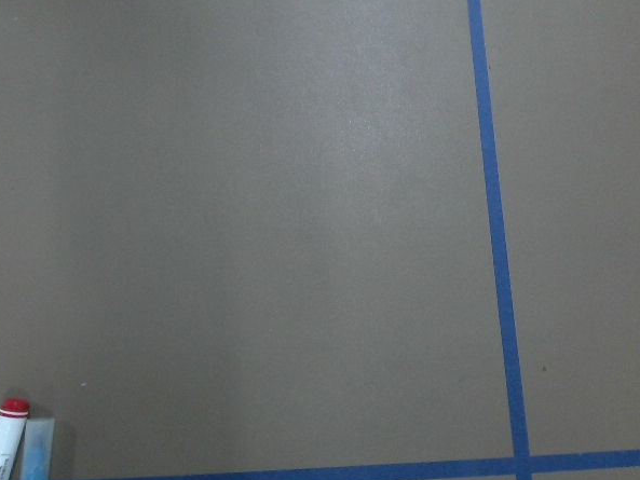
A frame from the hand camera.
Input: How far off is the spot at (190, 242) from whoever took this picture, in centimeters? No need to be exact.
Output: 33
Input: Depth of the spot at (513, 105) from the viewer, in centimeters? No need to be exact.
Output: 36
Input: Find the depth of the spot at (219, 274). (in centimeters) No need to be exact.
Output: 32
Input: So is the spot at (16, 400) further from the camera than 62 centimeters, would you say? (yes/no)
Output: no
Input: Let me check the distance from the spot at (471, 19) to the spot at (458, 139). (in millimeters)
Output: 97
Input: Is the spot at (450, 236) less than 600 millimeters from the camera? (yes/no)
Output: yes
